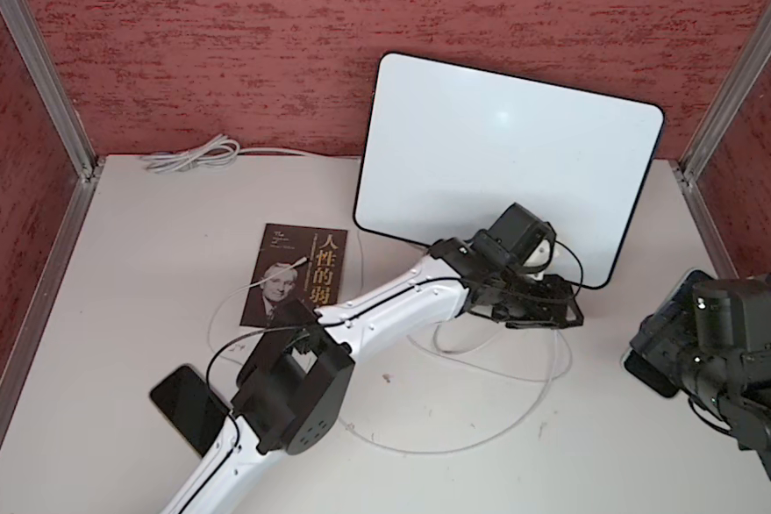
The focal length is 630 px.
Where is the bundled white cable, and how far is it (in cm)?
(216, 151), 122.4 cm
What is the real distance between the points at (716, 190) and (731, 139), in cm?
10.2
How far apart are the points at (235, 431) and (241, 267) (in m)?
0.477
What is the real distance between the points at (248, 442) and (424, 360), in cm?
41.0
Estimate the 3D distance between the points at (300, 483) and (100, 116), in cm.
76.2
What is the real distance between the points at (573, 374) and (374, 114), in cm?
49.6
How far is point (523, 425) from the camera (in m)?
0.903
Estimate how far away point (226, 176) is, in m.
1.226
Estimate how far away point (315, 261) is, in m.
1.067
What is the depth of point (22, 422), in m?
0.902
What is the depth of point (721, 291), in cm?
54.5
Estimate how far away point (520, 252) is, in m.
0.774
